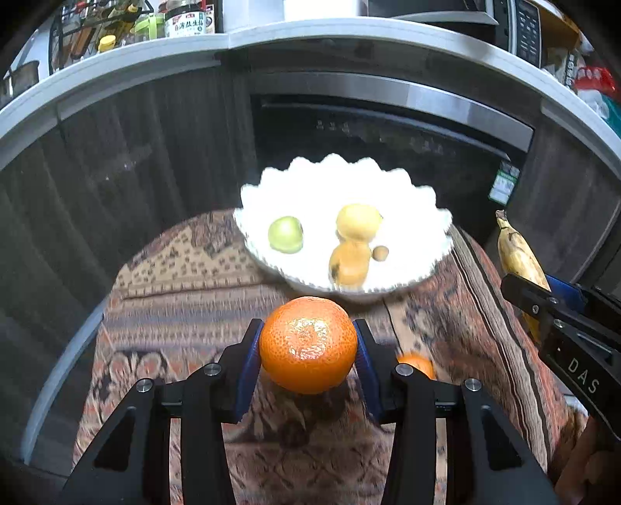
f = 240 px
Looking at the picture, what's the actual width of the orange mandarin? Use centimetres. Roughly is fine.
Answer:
4
